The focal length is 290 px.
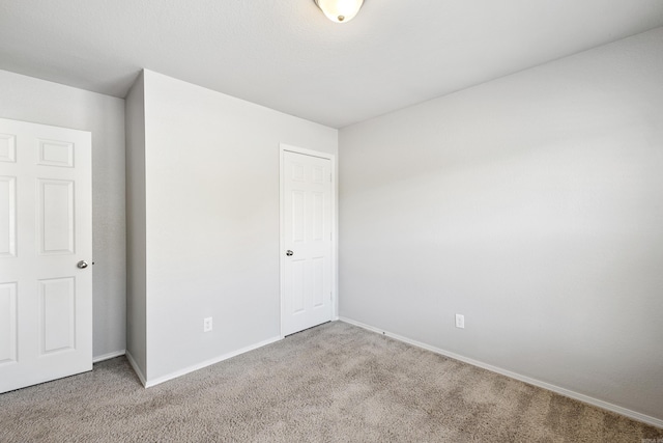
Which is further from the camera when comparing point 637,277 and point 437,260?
point 437,260

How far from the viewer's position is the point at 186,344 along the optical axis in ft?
8.12

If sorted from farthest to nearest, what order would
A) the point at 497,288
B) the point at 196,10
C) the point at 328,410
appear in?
1. the point at 497,288
2. the point at 328,410
3. the point at 196,10

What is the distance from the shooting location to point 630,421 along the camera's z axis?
6.09 ft

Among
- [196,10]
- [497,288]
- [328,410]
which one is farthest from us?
[497,288]

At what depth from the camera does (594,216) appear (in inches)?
79.4

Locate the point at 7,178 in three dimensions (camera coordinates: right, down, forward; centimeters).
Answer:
(-240, -32, 216)

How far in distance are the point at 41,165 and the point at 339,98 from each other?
2.52m

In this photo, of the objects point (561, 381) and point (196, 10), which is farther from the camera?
point (561, 381)

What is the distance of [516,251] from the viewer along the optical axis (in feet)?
7.70

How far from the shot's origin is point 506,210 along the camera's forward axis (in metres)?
2.39

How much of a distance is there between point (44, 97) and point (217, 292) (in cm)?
216

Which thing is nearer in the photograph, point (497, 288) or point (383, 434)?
point (383, 434)

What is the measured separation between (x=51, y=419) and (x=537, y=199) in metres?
3.68

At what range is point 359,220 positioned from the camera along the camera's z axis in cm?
352

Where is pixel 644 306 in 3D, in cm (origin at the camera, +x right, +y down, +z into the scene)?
(200, 54, 186)

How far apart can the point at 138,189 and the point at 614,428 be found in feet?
12.3

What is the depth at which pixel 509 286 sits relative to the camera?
2.39m

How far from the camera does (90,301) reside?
2467 millimetres

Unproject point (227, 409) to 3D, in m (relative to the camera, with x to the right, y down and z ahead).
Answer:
(-0.71, 1.28, 1.98)

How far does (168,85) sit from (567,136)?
3095 millimetres

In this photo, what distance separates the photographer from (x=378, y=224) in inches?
131

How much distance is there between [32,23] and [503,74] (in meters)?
3.23
